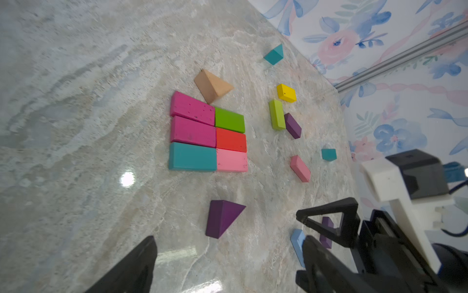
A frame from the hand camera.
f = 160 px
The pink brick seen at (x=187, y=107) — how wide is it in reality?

Around 3 centimetres.

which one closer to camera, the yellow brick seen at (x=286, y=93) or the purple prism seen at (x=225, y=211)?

The purple prism.

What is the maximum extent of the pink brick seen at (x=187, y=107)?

Around 6 centimetres.

